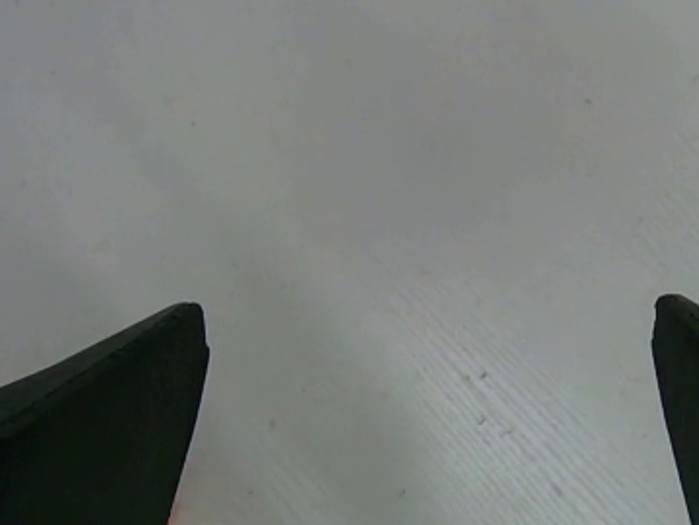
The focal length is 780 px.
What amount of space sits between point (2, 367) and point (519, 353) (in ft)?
0.691

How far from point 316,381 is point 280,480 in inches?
1.64

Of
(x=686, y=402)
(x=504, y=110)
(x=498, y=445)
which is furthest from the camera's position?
(x=504, y=110)

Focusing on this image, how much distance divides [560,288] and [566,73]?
0.105 m

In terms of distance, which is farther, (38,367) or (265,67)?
(265,67)

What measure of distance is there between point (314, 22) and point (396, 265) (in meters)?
0.120

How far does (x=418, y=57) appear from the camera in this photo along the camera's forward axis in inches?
14.05

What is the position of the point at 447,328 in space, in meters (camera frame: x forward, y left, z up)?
(0.336, -0.043, -0.028)

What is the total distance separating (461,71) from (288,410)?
0.560ft

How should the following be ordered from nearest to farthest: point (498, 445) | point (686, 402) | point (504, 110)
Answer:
point (686, 402) < point (498, 445) < point (504, 110)

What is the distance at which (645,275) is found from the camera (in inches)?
13.44

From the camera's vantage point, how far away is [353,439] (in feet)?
1.073

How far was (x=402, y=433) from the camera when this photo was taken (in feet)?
1.075

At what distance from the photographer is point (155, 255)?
339mm

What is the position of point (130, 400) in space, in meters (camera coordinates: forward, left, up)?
(0.120, 0.032, -0.020)

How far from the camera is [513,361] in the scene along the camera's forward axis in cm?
33.4

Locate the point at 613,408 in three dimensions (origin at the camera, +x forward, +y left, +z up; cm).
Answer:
(33.1, -11.6, -6.4)

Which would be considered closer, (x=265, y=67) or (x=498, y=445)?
(x=498, y=445)

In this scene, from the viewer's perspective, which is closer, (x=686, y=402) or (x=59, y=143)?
(x=686, y=402)

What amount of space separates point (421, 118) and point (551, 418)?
0.477 ft

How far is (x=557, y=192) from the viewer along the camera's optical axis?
347 millimetres

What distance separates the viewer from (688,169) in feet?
1.151

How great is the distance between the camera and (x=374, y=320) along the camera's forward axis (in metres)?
0.336
